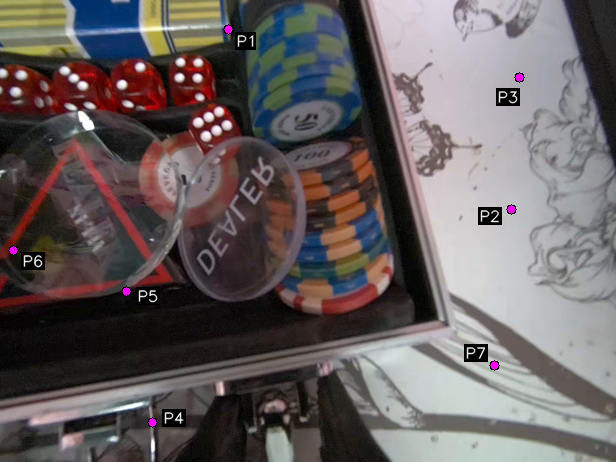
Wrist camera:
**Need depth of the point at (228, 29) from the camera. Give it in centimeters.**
9.8

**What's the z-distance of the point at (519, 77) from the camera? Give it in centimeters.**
14.5

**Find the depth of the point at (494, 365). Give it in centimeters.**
11.1

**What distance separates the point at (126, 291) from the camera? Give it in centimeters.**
8.2

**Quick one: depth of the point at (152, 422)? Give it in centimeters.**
8.5

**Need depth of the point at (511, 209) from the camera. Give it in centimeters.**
12.7

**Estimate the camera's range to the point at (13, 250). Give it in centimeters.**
7.1

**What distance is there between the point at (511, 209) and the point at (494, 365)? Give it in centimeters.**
6.4

